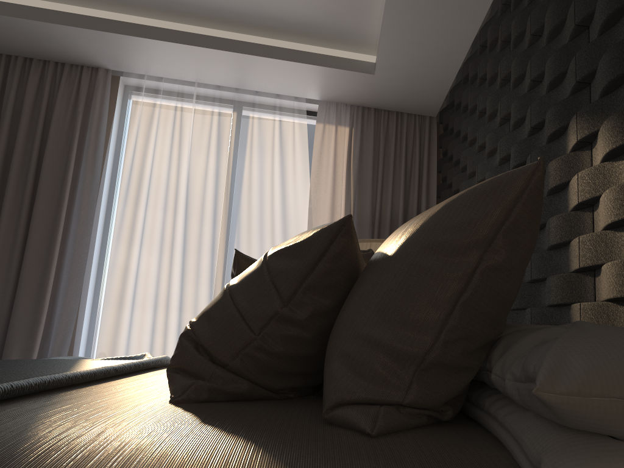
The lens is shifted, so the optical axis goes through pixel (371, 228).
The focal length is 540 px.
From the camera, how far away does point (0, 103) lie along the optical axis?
12.0ft

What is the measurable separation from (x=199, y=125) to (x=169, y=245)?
91 centimetres

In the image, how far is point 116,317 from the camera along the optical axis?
358cm

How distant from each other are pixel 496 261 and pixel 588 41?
1.16 meters

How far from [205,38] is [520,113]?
7.21 feet

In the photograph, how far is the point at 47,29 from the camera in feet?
10.9

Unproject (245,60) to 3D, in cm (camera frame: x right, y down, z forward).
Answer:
(-84, -112, 357)

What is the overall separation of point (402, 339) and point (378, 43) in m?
2.85

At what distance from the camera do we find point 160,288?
11.9ft

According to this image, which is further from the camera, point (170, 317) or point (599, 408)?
point (170, 317)

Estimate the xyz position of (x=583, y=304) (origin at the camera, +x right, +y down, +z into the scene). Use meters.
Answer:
(0.62, 0.22, 1.56)

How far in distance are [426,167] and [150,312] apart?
227 centimetres

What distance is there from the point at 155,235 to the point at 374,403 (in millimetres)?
3214

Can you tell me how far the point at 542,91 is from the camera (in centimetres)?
213

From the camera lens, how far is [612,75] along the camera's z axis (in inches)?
58.1

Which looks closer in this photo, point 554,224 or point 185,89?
point 554,224

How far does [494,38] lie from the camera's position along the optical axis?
277 centimetres

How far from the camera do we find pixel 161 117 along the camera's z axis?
3856 millimetres

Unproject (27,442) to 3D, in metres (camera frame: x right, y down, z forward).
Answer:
(-0.47, 0.29, 0.72)

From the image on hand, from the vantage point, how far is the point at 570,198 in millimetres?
1746

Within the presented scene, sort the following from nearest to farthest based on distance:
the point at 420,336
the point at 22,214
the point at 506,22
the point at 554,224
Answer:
the point at 420,336, the point at 554,224, the point at 506,22, the point at 22,214

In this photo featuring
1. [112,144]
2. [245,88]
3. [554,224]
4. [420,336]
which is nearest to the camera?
[420,336]
